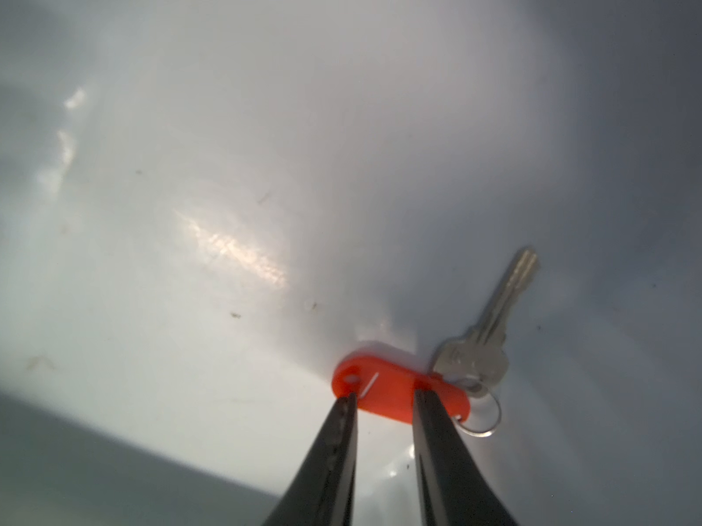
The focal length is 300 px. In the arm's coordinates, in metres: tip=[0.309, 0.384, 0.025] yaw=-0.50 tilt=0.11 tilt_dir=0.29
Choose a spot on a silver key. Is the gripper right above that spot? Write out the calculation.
Silver key: at (470, 357)
Where the gripper would land: (394, 409)
Offset right in the image ≈ 0.024 m
Offset up in the image ≈ 0.019 m
Image right, in the arm's axes = (cos(yaw), sin(yaw)) = (cos(-0.50), sin(-0.50)) = (0.878, -0.479)
Image up, in the arm's axes = (-sin(yaw), cos(yaw)) = (0.479, 0.878)
Move = offset right × image right + offset up × image up = 0.024 × (0.878, -0.479) + 0.019 × (0.479, 0.878) = (0.030, 0.005) m
New position = tip + move = (0.309, 0.384) + (0.030, 0.005) = (0.339, 0.389) m
Length of the move = √(0.030² + 0.005²) = 0.030 m
Lined up (within 0.02 m)? 0.030 ≥ 0.02, so no
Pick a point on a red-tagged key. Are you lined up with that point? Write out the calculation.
Red-tagged key: at (385, 384)
Where the gripper would land: (394, 409)
Offset right in the image ≈ -0.004 m
Offset up in the image ≈ 0.011 m
Image right, in the arm's axes = (cos(yaw), sin(yaw)) = (cos(-0.50), sin(-0.50)) = (0.878, -0.479)
Image up, in the arm's axes = (-sin(yaw), cos(yaw)) = (0.479, 0.878)
Move = offset right × image right + offset up × image up = -0.004 × (0.878, -0.479) + 0.011 × (0.479, 0.878) = (0.002, 0.012) m
New position = tip + move = (0.309, 0.384) + (0.002, 0.012) = (0.311, 0.396) m
Length of the move = √(0.002² + 0.012²) = 0.012 m
Lined up (within 0.02 m)? 0.012 < 0.02, so yes
